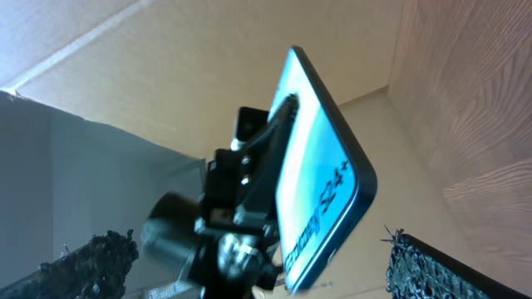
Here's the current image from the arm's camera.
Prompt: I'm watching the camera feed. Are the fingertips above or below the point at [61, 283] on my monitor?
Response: Above

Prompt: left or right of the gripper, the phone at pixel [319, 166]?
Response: right

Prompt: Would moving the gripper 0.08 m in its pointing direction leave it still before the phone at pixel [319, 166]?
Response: No

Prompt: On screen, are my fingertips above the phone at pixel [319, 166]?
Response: No

